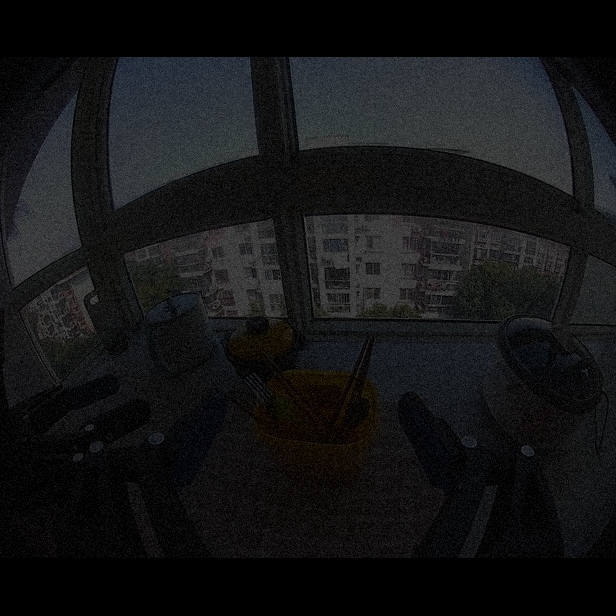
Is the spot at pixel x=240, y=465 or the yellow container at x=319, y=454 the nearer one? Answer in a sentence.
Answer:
Checking the spot at pixel x=240, y=465 against the yellow container at x=319, y=454, the one with less depth is the yellow container at x=319, y=454.
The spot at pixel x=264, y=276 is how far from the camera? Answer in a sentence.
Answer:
In camera coordinates, the spot at pixel x=264, y=276 has a depth of 24.3 in.
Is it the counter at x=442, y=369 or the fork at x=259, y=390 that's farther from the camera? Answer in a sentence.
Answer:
Comparing the counter at x=442, y=369 with the fork at x=259, y=390, the object at greater depth is the counter.
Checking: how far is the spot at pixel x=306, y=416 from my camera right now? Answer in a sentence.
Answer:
In this image, the depth of the spot at pixel x=306, y=416 is roughly 11.9 in.
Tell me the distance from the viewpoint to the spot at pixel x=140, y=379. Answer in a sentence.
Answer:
The estimated depth of the spot at pixel x=140, y=379 from the camera is 20.4 in.
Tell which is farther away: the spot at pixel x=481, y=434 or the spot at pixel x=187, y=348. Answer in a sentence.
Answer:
Of the spot at pixel x=481, y=434 and the spot at pixel x=187, y=348, the one farther from the camera is the spot at pixel x=187, y=348.
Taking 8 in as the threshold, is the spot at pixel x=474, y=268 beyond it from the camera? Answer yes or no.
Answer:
Yes.
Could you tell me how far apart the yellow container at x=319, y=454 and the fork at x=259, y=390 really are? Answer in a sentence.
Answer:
The actual distance between the yellow container at x=319, y=454 and the fork at x=259, y=390 is close to 4.2 in.
